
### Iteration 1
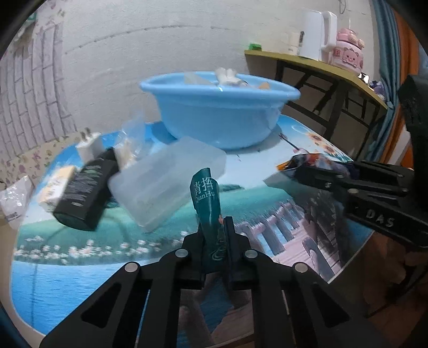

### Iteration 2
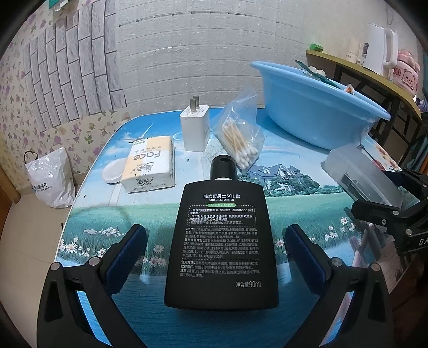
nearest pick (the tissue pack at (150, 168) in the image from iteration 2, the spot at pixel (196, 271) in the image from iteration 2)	the spot at pixel (196, 271) in the image from iteration 2
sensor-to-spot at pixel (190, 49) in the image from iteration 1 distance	56.1 cm
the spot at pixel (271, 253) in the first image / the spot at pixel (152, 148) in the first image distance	20.8 cm
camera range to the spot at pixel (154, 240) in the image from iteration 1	12.1 cm
